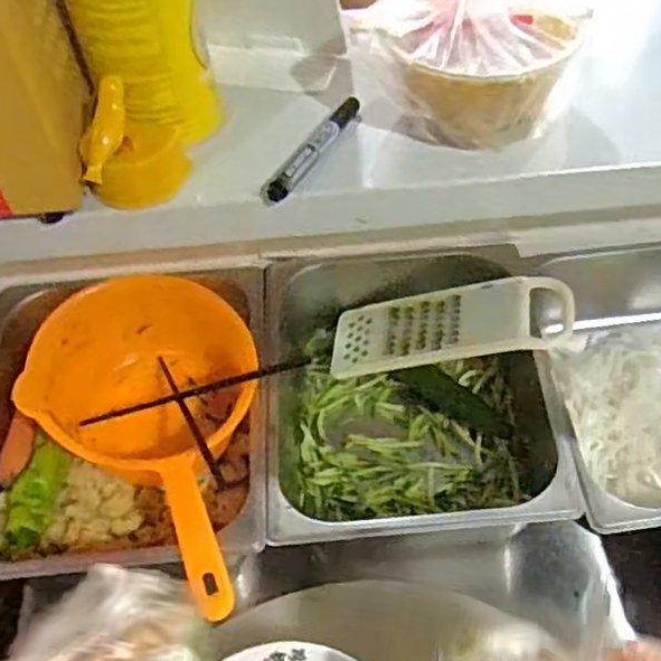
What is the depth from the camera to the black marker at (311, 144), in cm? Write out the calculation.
Edges: (359, 100), (265, 203)
Real size parallel to the image plane ≈ 11.7 cm
Size in pixels = sqrt((359 - 265)^2 + (203 - 100)^2) = 139 px
Focal length ≈ 740 px
Distance from the camera = focal length * real size / size in pixels = 740 * 11.7 / 139 = 62.3 cm
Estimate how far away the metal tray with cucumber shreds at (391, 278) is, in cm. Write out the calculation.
Edges: (265, 507), (586, 507)
Real size parallel to the image plane ≈ 31.8 cm
Size in pixels = 586 - 265 = 321 px
Distance from the camera = focal length * real size / size in pixels = 740 * 31.8 / 321 = 73.3 cm
